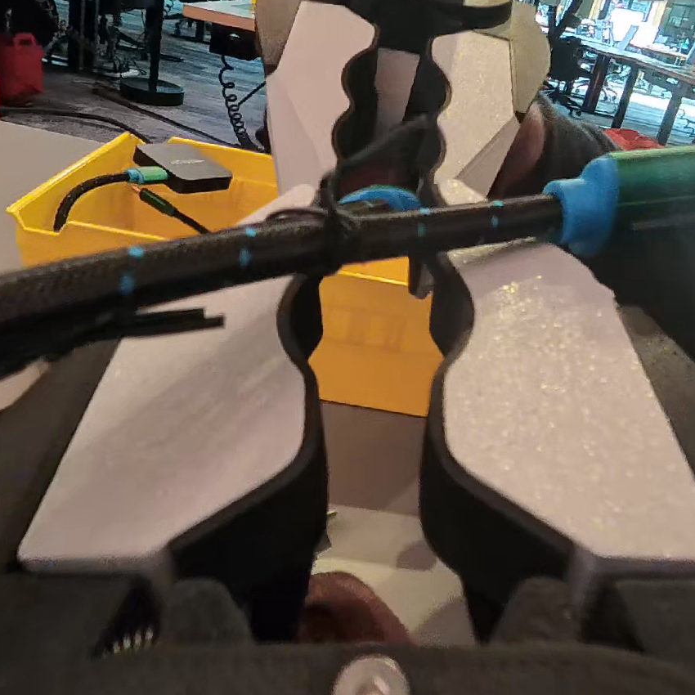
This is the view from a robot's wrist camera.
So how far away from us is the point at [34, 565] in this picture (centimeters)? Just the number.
6.7
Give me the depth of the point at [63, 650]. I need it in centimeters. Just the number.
6.1
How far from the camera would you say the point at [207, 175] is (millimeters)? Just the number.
514
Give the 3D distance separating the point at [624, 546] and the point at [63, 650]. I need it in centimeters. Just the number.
5.1
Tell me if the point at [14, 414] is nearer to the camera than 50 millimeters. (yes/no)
No.
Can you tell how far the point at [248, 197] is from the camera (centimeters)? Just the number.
57.7
